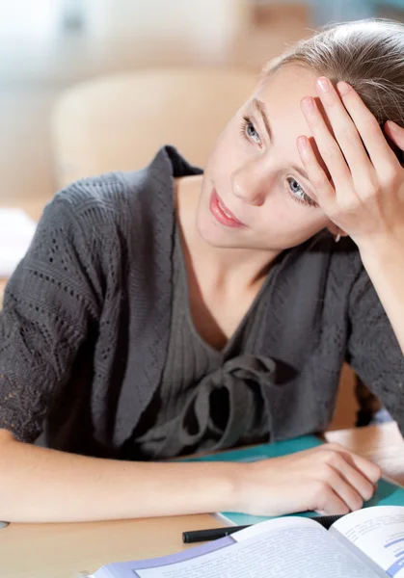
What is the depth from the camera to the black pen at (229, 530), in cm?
127.8
